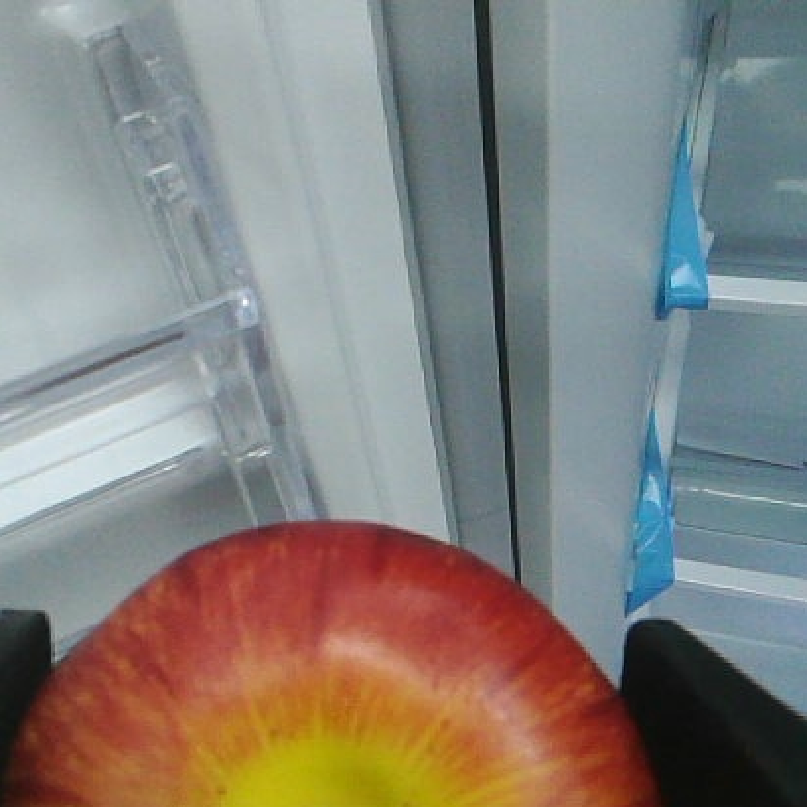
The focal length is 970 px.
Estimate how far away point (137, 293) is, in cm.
22.6
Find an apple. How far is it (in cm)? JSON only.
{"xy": [330, 738], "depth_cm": 9.2}
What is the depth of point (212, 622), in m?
0.098
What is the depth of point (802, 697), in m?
1.091
